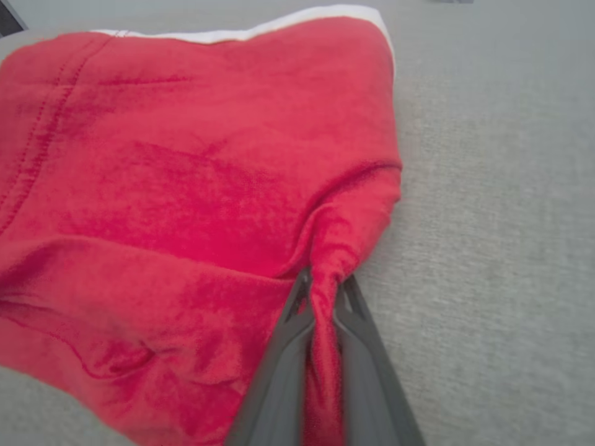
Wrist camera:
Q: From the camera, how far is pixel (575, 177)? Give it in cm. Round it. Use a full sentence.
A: Looking through the camera, pixel (575, 177) is about 12 cm away.
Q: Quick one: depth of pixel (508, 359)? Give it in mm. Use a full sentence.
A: Seen from the camera, pixel (508, 359) lies at a depth of 88 mm.
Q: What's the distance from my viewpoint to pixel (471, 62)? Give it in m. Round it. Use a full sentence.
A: Looking through the camera, pixel (471, 62) is about 0.19 m away.
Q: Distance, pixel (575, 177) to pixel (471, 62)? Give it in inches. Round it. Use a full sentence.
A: Pixel (575, 177) and pixel (471, 62) sit about 4 in from each other.
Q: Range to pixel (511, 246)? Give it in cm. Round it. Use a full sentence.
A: Pixel (511, 246) lies at roughly 11 cm from the camera.
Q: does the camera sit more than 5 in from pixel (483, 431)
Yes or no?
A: No
